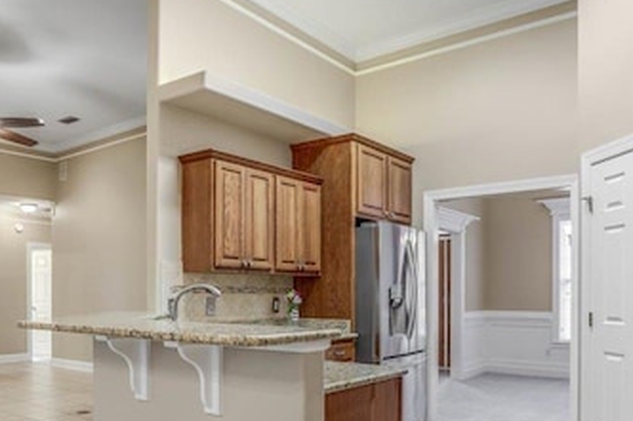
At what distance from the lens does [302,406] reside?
167 cm

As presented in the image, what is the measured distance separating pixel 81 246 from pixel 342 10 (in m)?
5.38

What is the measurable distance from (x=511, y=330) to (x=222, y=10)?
6222mm

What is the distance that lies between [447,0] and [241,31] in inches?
70.3

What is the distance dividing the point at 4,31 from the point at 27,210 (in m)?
4.65

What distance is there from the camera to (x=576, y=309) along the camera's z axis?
12.6ft

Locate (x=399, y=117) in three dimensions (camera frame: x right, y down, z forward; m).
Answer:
(0.81, -0.88, 5.71)

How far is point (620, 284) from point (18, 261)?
907cm

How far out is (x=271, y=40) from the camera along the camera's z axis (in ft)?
16.5

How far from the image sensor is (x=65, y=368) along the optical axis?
8.26 metres

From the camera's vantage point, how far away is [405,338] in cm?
476

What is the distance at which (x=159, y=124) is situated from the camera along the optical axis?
3961 millimetres

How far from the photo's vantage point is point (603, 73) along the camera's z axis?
151 inches

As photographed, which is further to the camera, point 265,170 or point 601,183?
point 265,170

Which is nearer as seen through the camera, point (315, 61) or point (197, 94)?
point (197, 94)

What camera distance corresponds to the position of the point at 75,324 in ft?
7.25

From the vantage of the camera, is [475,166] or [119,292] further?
[119,292]

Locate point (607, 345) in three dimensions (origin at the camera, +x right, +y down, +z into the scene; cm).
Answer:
(184, 87, 351)

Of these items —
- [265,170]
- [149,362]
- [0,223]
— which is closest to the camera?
[149,362]

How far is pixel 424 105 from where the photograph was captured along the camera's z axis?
218 inches

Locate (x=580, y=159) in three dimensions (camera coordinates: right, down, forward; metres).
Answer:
(1.81, -0.33, 3.98)

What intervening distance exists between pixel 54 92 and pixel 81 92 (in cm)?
31

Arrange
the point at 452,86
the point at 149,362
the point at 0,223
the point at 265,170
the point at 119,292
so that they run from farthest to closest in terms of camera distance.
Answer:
1. the point at 0,223
2. the point at 119,292
3. the point at 452,86
4. the point at 265,170
5. the point at 149,362
